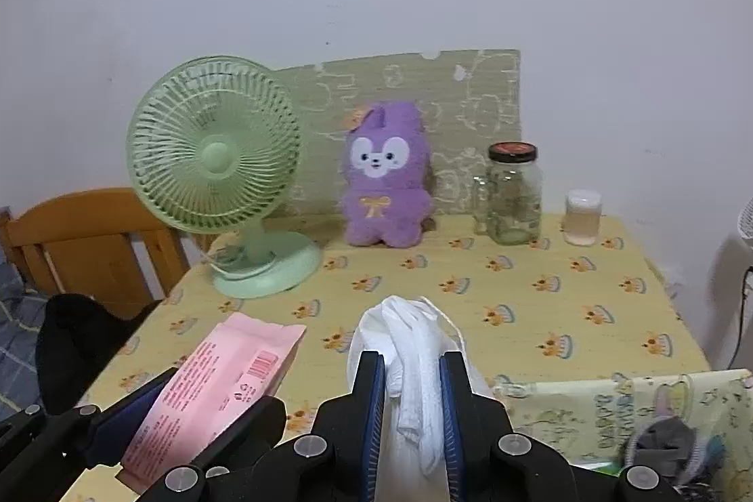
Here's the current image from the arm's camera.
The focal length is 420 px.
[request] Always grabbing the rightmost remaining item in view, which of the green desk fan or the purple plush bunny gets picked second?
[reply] the green desk fan
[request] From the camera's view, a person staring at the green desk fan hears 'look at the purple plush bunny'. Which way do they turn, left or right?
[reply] right
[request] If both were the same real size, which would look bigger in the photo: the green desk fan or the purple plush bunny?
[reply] the green desk fan
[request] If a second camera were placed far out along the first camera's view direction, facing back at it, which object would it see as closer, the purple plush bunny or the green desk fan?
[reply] the purple plush bunny
